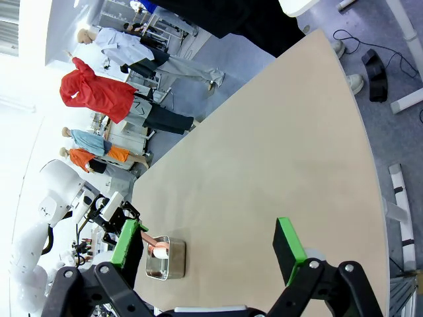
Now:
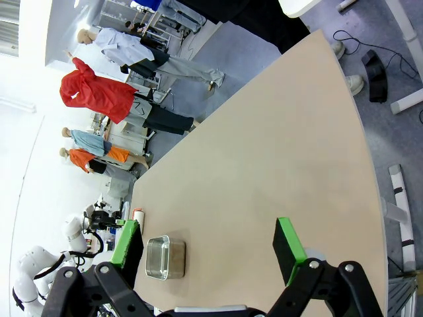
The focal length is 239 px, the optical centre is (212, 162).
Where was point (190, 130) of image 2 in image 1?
[190, 129]
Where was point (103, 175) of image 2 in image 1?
[103, 175]
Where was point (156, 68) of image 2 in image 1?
[156, 67]
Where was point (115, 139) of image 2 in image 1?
[116, 138]
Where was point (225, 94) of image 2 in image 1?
[225, 94]
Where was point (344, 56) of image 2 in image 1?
[344, 55]
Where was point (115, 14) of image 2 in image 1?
[115, 13]
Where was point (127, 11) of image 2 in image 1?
[127, 11]
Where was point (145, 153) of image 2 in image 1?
[145, 153]
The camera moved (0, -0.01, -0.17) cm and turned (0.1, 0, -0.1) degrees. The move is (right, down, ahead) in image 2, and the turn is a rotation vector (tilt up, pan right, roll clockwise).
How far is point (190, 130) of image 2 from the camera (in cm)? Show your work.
Match in image 1: (190, 129)
Lens distortion: small
Without the rotation = (190, 129) rotated by (-0.1, 0, 0.1) degrees = (190, 129)
Shift in y = 129 - 130 = -1 px, too small to triangulate
Estimated depth ~ 281.3 cm
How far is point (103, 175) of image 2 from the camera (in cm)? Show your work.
Match in image 1: (103, 175)
Lens distortion: too large to triangulate
Estimated depth ~ 457.7 cm
